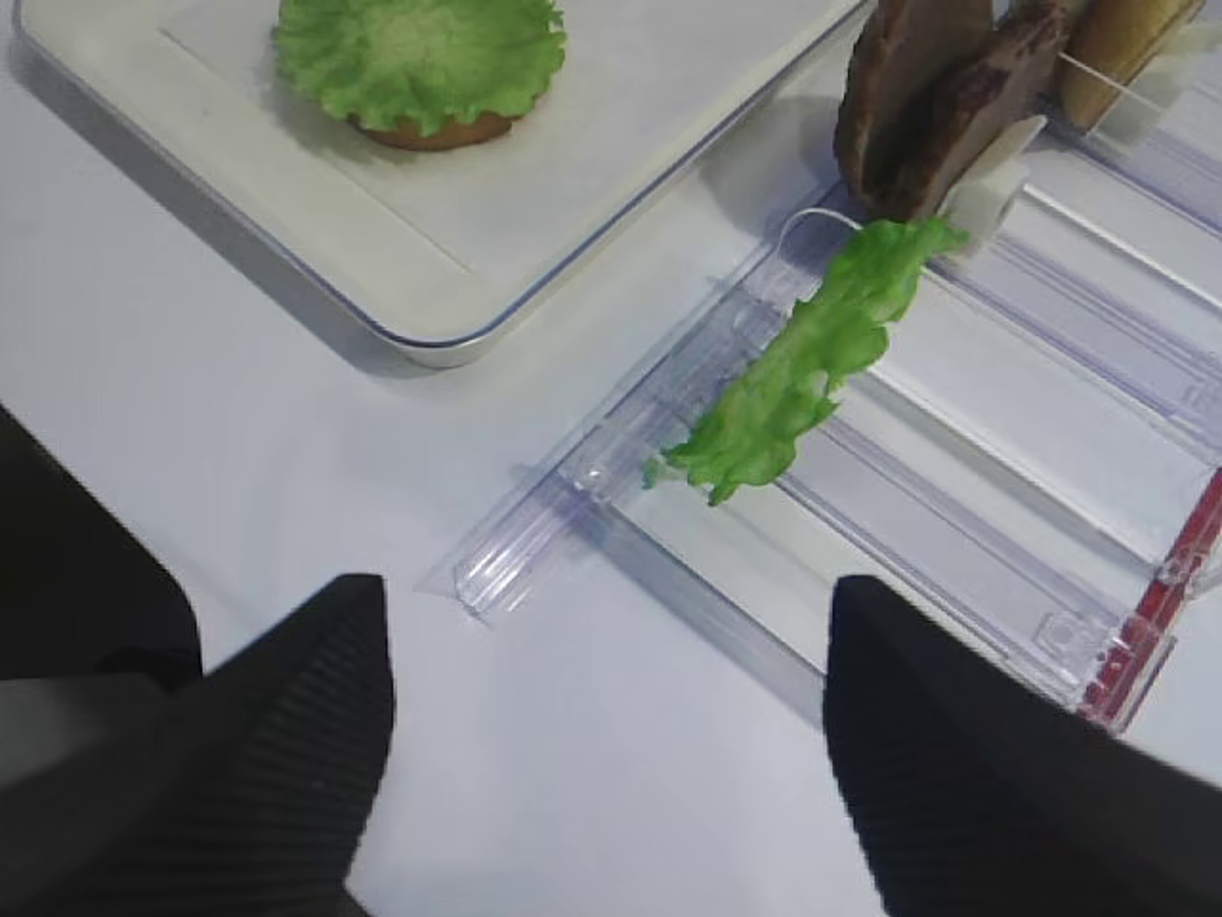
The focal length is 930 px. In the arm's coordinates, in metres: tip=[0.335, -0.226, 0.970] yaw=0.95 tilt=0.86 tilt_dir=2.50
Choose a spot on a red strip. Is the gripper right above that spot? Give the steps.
Red strip: at (1159, 606)
Where the gripper would land: (591, 785)
Error right in the picture: about 0.183 m
Error up in the picture: about 0.057 m
Picture right, in the arm's axes = (cos(yaw), sin(yaw)) = (cos(0.95), sin(0.95)) = (0.582, 0.813)
Picture up, in the arm's axes = (-sin(yaw), cos(yaw)) = (-0.813, 0.582)
Move = error right * picture right + error up * picture up = 0.183 * (0.582, 0.813) + 0.057 * (-0.813, 0.582) = (0.060, 0.182) m
Target = tip + move = (0.335, -0.226) + (0.060, 0.182) = (0.395, -0.044) m
Length of the move = sqrt(0.060^2 + 0.182^2) = 0.192 m
Lined up (within 0.02 m)? 0.192 >= 0.02, so no
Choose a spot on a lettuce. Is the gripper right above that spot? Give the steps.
Lettuce: at (745, 444)
Where the gripper would land: (591, 785)
Error right in the picture: about 0.039 m
Error up in the picture: about 0.077 m
Picture right, in the arm's axes = (cos(yaw), sin(yaw)) = (cos(0.95), sin(0.95)) = (0.582, 0.813)
Picture up, in the arm's axes = (-sin(yaw), cos(yaw)) = (-0.813, 0.582)
Move = error right * picture right + error up * picture up = 0.039 * (0.582, 0.813) + 0.077 * (-0.813, 0.582) = (-0.040, 0.077) m
Target = tip + move = (0.335, -0.226) + (-0.040, 0.077) = (0.295, -0.149) m
Length of the move = sqrt((-0.040)^2 + 0.077^2) = 0.087 m
Lined up (within 0.02 m)? 0.087 >= 0.02, so no
